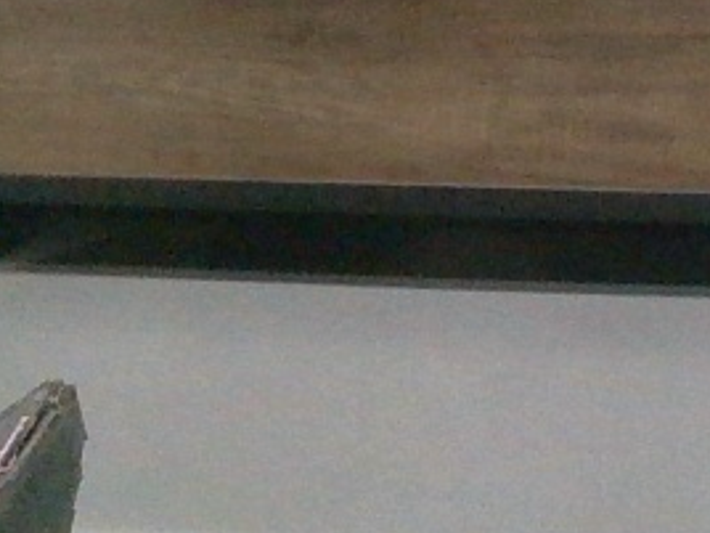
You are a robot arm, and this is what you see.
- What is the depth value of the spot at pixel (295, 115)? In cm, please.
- Close to 87.6 cm.
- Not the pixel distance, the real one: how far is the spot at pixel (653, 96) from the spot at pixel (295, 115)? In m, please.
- It comes to 0.293 m.
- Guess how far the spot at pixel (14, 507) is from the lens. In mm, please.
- 89 mm from the camera.
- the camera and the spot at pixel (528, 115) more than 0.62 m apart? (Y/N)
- Y
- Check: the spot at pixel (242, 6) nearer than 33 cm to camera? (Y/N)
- N
